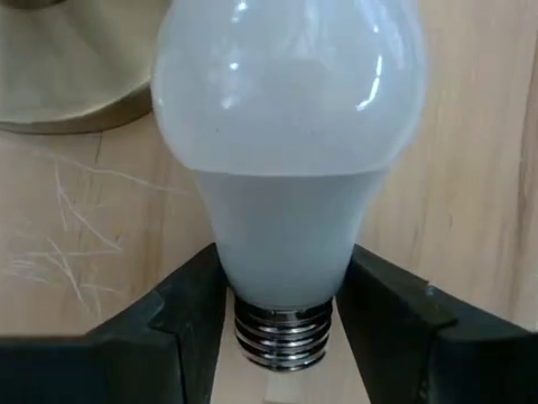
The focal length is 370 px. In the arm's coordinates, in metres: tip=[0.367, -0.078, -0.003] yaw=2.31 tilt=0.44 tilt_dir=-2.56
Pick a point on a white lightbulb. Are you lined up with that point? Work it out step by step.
White lightbulb: pixel (286, 147)
Where the gripper would land: (281, 265)
Offset right in the picture: about -0.007 m
Offset up in the picture: about 0.025 m
Picture right, in the arm's axes = (cos(yaw), sin(yaw)) = (cos(2.31), sin(2.31)) = (-0.674, 0.739)
Picture up, in the arm's axes = (-sin(yaw), cos(yaw)) = (-0.739, -0.674)
Move = offset right * picture right + offset up * picture up = -0.007 * (-0.674, 0.739) + 0.025 * (-0.739, -0.674) = (-0.014, -0.022) m
Target = tip + move = (0.367, -0.078) + (-0.014, -0.022) = (0.353, -0.100) m
Distance to move = sqrt((-0.014)^2 + (-0.022)^2) = 0.026 m
Lined up (within 0.02 m)? 0.026 >= 0.02, so no
